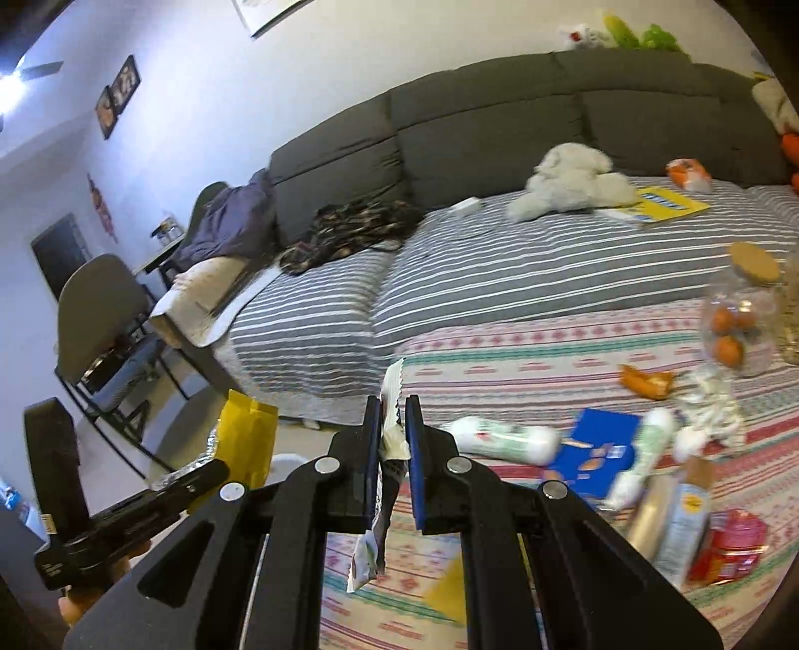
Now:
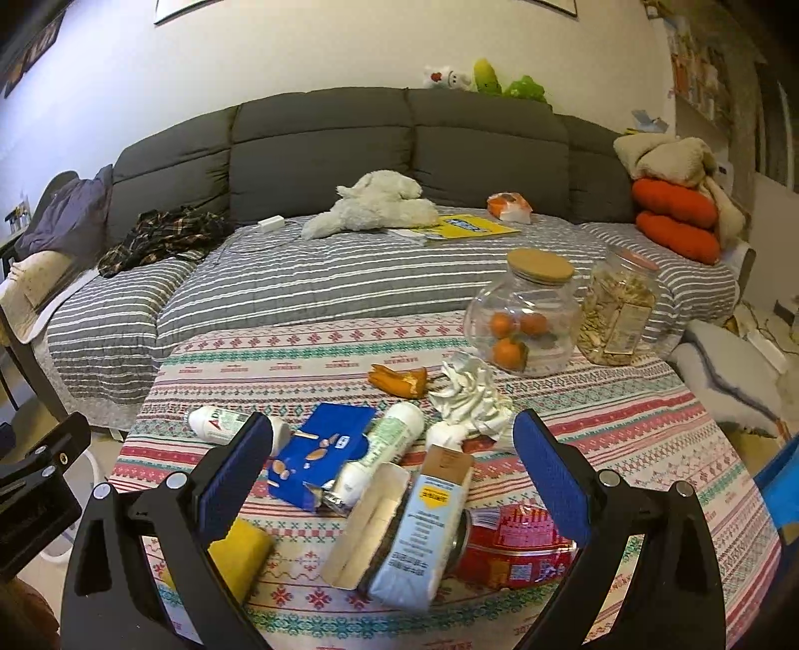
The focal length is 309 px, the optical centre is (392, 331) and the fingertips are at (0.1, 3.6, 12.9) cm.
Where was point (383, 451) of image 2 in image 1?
[650, 459]
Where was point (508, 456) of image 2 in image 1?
[730, 459]
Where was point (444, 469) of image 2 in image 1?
[698, 477]
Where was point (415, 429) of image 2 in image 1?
[669, 434]
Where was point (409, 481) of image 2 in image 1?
[676, 490]
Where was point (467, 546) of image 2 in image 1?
[705, 547]
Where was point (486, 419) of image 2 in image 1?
[722, 426]
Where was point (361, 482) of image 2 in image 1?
[633, 491]
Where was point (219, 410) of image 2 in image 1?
[486, 421]
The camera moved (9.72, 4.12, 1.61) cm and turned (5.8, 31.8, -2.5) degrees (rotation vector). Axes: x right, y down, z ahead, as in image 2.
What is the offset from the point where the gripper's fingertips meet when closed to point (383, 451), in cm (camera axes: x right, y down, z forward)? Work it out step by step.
Match in image 1: (650, 459)
Lens distortion: too large to triangulate
Estimated depth ≈ 23.4 cm
Right of the camera ≈ -0.7 cm
Down from the camera ≈ 9.6 cm
Offset = (right, down, depth) − fingertips = (-0.7, 9.6, 23.4) − (0.1, 3.6, 12.9) = (-0.8, 6.0, 10.5) cm
Between the fingers? no
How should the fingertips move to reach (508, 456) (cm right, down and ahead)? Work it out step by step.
Match in image 1: (730, 459)
Lens distortion: too large to triangulate
Estimated depth ≈ 25.4 cm
Right of the camera ≈ 10.6 cm
Down from the camera ≈ 11.5 cm
Offset = (right, down, depth) − fingertips = (10.6, 11.5, 25.4) − (0.1, 3.6, 12.9) = (10.5, 7.9, 12.5) cm
Between the fingers? no
